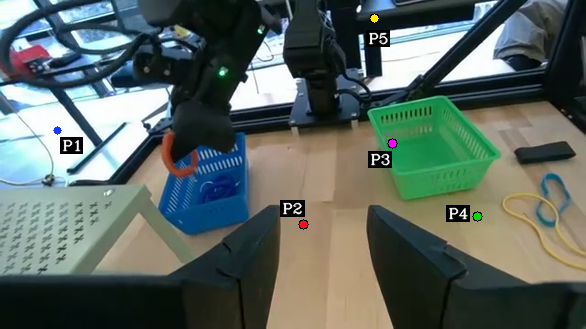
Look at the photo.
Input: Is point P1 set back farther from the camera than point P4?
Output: Yes
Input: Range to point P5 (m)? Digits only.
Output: 0.821
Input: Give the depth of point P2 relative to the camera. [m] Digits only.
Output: 0.379
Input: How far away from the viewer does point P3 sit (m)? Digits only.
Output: 0.462
